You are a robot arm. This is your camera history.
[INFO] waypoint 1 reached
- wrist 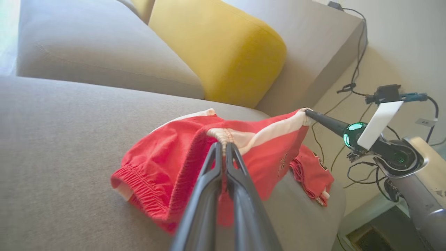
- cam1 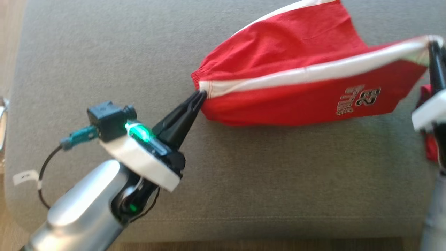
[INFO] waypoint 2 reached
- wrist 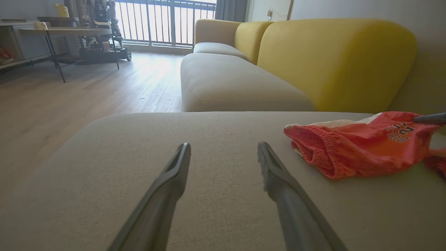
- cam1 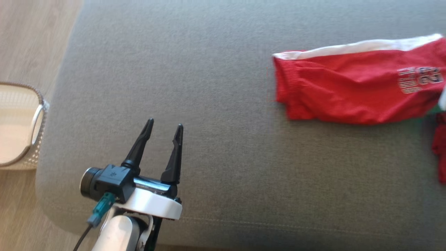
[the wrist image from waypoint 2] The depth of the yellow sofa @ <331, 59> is 724 millimeters.
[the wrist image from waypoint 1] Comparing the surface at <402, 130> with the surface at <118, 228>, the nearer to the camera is the surface at <118, 228>.
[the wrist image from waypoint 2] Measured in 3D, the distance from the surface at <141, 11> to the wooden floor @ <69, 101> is 2929 millimeters.
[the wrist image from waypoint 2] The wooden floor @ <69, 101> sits 1299 millimeters from the camera.
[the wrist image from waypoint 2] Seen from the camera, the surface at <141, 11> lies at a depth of 3263 millimeters.
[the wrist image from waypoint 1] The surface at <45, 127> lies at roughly 197 millimeters from the camera.
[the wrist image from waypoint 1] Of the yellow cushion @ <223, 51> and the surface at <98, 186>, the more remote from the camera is the yellow cushion @ <223, 51>.
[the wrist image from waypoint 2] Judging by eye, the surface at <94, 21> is 2177 millimeters from the camera.
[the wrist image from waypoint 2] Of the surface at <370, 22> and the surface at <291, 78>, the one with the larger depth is the surface at <291, 78>.
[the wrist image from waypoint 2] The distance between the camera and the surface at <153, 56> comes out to 3085 millimeters.
